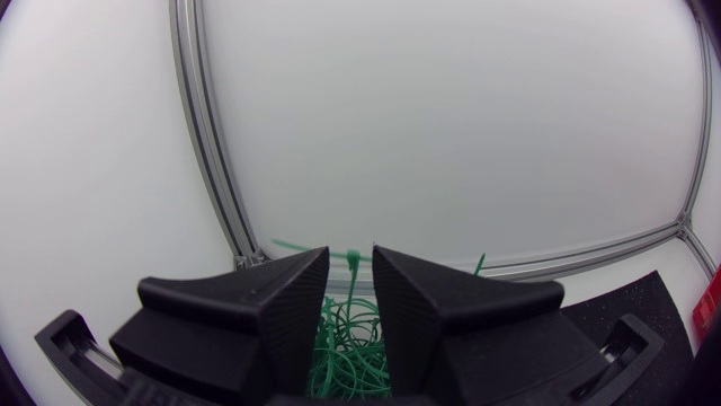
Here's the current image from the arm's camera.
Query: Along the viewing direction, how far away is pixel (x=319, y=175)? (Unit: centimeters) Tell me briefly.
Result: Pixel (x=319, y=175) sits 39.9 cm from the camera.
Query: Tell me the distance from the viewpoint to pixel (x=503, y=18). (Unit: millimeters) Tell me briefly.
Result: The distance between the lens and pixel (x=503, y=18) is 244 mm.
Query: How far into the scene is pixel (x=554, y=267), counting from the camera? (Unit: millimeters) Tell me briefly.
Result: Along the camera's viewing axis, pixel (x=554, y=267) is 361 mm out.
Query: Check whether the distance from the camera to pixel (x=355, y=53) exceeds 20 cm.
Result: Yes.
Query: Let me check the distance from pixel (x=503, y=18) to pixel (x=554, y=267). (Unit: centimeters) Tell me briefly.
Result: From pixel (x=503, y=18) to pixel (x=554, y=267) it is 44.8 cm.
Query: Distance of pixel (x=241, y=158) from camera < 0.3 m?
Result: No.
